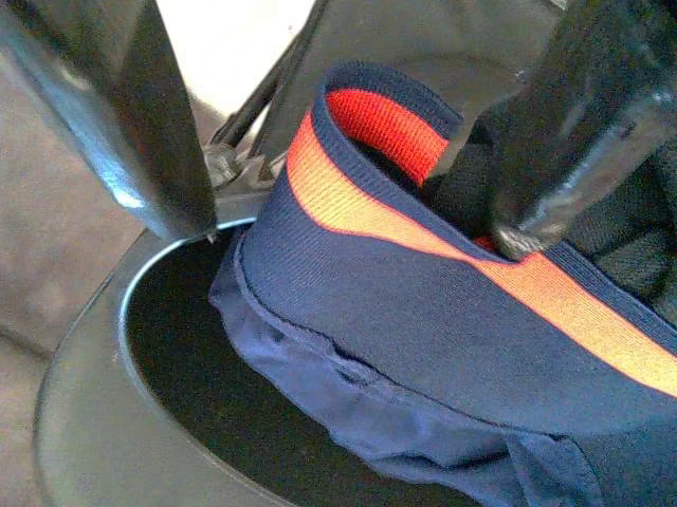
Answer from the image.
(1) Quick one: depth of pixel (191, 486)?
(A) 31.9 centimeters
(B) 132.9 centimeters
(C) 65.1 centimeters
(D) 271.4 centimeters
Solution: A
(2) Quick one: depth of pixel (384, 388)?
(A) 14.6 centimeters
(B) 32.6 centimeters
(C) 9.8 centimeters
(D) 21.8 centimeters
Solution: A
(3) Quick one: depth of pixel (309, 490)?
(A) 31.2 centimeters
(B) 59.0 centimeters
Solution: A
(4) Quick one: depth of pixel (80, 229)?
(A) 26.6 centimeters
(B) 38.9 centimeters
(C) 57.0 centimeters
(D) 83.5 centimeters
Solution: C
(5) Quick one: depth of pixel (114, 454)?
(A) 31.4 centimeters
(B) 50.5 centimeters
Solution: A
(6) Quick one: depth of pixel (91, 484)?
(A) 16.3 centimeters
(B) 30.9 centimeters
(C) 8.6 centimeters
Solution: B
